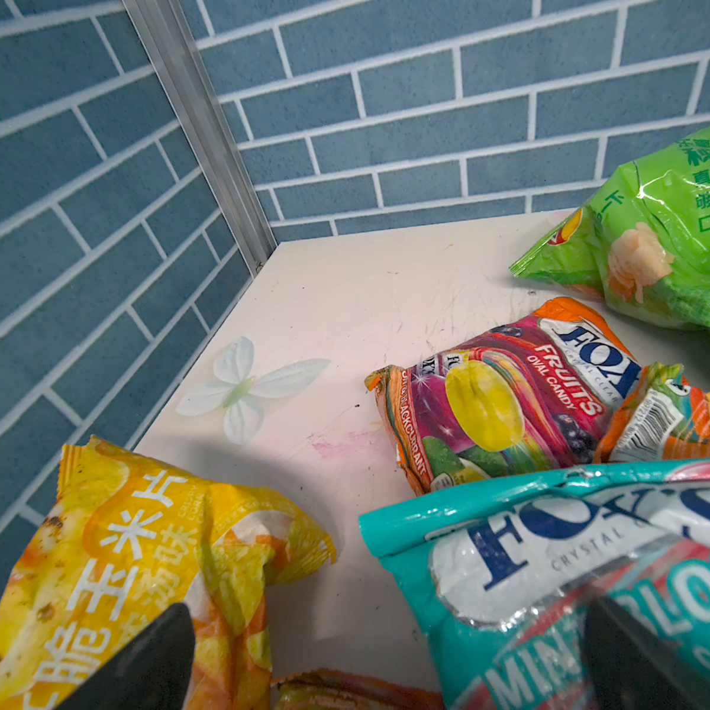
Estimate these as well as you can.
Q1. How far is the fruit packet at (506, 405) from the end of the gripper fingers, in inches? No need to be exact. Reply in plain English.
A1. The distance from the fingertips to the fruit packet at (506, 405) is 4 in.

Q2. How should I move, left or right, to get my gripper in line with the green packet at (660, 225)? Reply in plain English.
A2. To reach the green packet at (660, 225), the hand has to go right.

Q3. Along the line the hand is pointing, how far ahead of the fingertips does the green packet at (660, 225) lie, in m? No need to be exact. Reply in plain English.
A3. To be level with the green packet at (660, 225), the gripper must still advance 0.16 m.

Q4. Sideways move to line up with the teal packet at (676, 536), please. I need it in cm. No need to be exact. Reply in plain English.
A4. To be in line with the teal packet at (676, 536), the fingertips should slide 6 cm right.

